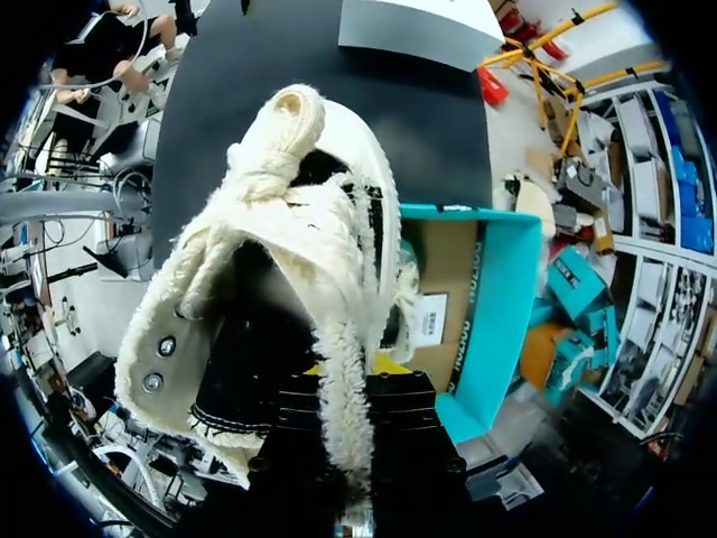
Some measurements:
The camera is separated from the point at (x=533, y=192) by 1045 mm.
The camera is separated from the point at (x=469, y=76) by 352 mm.
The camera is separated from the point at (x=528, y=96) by 1071 mm.
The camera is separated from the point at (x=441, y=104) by 362 mm.
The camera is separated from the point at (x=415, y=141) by 371 mm.
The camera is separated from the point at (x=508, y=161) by 1141 mm.
